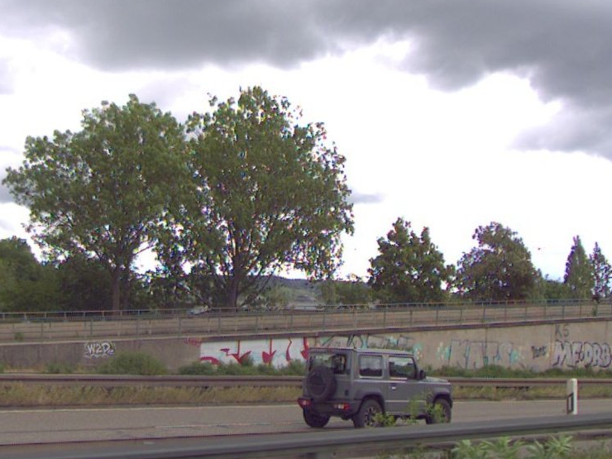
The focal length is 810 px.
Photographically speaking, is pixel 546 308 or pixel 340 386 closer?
pixel 340 386

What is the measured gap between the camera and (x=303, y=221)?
51946 mm

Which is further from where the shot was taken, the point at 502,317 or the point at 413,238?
the point at 413,238

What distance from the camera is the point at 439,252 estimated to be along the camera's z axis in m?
70.0

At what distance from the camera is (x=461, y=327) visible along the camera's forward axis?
55731 millimetres

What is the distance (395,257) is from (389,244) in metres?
1.21

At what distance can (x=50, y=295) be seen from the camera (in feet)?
167

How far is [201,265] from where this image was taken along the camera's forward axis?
221 ft

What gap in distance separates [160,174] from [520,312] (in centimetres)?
2761

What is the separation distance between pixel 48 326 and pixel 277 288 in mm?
27081

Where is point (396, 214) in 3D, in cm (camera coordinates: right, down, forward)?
(710, -104, 6973)

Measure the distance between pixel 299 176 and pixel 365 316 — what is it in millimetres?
10887

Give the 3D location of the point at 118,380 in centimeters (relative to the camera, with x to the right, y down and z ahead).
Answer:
(-475, 365, 2017)

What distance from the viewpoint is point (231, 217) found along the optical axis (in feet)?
166

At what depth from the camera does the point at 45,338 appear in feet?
113

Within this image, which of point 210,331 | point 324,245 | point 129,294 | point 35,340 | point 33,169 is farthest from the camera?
point 129,294

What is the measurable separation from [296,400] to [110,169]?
3343 cm

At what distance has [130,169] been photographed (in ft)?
149

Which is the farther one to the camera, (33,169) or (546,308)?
(546,308)

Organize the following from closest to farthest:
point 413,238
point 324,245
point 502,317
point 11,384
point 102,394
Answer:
point 11,384 < point 102,394 < point 324,245 < point 502,317 < point 413,238

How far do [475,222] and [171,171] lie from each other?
130 feet

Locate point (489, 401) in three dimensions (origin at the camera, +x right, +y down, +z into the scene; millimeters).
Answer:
(5421, 5020, 25630)

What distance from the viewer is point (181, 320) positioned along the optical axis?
47.6 m
